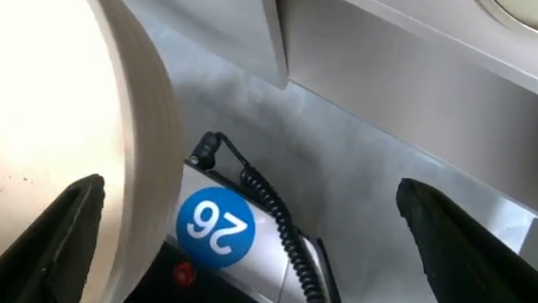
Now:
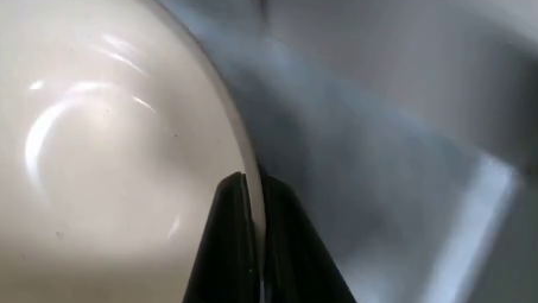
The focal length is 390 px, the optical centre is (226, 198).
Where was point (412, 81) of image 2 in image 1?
[432, 124]
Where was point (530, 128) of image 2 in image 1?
out of view
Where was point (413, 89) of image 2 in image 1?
[433, 132]
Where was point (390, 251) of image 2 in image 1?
[411, 288]
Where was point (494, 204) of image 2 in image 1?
[517, 245]
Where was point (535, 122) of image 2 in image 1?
out of view
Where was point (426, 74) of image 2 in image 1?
[446, 118]
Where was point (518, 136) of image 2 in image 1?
out of view
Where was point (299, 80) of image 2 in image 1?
[322, 119]
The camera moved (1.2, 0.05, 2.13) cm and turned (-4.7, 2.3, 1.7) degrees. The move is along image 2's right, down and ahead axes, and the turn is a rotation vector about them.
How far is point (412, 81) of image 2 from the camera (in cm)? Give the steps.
Same point in image 1: (432, 124)
Lens distortion: small
Without the rotation = (432, 124) rotated by (4.7, -2.3, -1.7) degrees = (413, 86)
Disparity in y = 86 − 81 = 5 px, too small to triangulate
Depth ≈ 43.8 cm
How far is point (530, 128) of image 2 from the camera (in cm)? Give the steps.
Same point in image 1: out of view, so can't triangulate
Depth ≈ 42.0 cm
